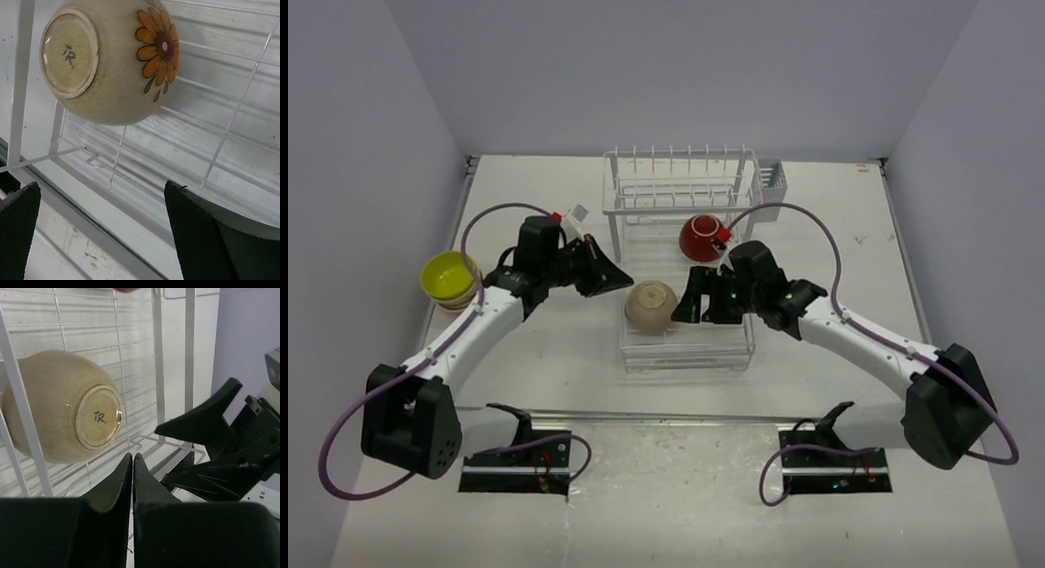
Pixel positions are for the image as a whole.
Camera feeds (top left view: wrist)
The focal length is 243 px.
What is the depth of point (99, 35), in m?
0.152
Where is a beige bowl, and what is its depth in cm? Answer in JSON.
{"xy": [112, 58], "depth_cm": 15.5}
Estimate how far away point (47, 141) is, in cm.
37.2
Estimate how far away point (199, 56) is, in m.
0.216
